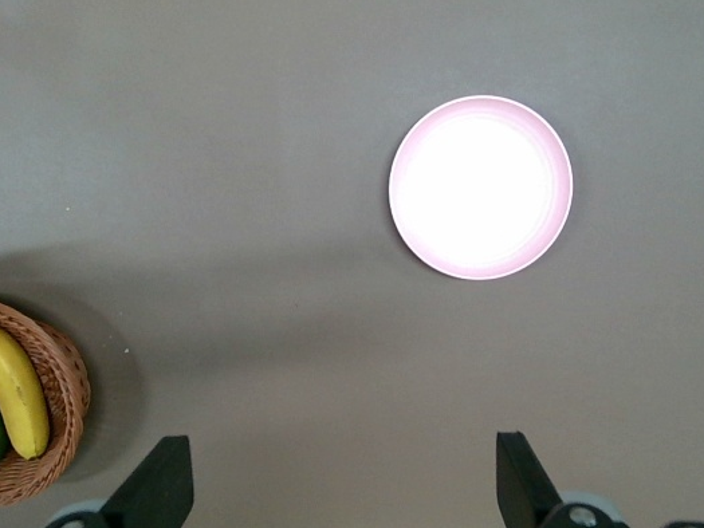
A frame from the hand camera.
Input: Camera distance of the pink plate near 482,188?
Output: 0.566 m
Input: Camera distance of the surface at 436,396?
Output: 0.618 m
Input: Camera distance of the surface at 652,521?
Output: 0.625 m
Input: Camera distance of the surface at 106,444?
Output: 0.657 m
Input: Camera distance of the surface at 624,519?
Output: 0.627 m
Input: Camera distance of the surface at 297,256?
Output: 0.602 m
